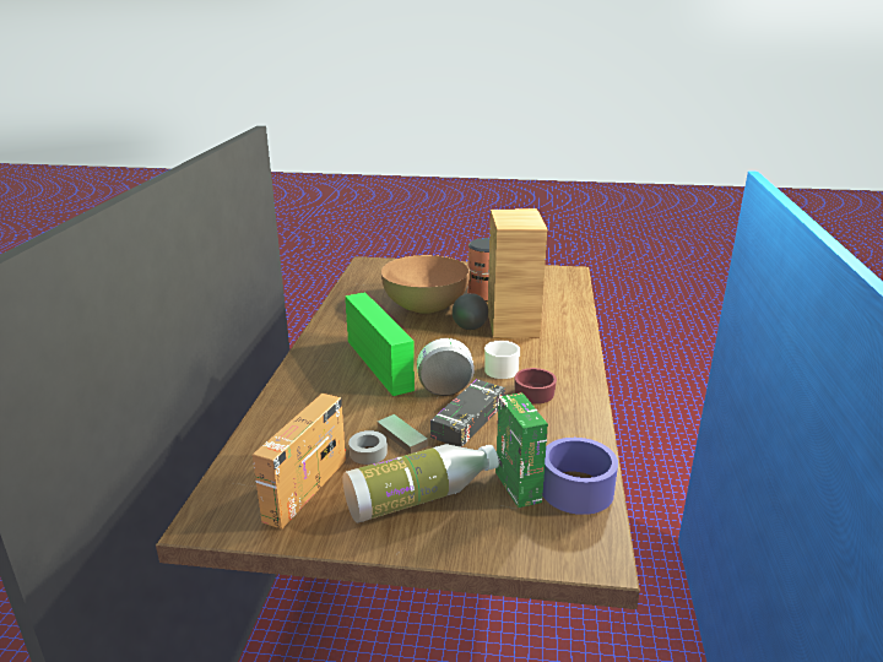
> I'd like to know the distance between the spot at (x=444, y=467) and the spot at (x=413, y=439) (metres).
0.13
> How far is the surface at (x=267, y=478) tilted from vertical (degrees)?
0
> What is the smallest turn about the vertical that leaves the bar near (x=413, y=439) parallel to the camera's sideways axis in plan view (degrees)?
51
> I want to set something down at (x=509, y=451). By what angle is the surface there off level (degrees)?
90
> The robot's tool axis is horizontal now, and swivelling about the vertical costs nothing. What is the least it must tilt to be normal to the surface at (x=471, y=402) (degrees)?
90
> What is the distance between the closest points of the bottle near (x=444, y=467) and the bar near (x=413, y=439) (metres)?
0.06
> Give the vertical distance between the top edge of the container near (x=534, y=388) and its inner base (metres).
0.02
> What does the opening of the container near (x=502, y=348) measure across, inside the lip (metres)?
0.05
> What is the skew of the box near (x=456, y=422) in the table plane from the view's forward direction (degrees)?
31
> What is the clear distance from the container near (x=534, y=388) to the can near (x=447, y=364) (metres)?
0.06
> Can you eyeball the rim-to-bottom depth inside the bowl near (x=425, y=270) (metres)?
0.07
